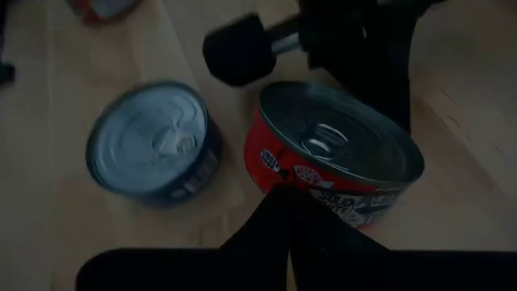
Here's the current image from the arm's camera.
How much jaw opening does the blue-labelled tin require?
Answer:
9.0 cm.
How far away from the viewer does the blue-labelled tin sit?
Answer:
16.9 cm.
